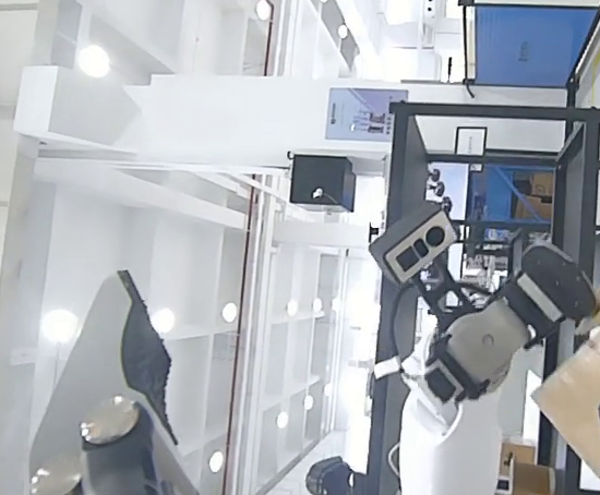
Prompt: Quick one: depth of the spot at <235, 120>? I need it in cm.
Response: 404.6 cm

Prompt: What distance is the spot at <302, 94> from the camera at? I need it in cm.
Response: 388.4 cm

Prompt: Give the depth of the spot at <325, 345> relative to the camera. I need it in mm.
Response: 6189 mm

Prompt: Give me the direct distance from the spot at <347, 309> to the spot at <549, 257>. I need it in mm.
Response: 5859 mm

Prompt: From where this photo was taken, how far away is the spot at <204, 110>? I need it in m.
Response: 4.113 m

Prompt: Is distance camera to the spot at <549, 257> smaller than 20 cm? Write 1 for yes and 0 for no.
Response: 0

